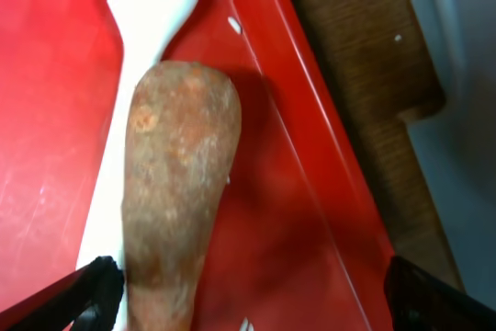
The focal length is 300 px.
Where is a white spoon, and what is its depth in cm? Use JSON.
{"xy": [148, 28], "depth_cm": 10.2}
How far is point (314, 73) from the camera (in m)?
0.096
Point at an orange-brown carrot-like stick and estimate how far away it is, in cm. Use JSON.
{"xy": [175, 184], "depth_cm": 8.4}
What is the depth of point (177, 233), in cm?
8.5
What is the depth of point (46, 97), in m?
0.106
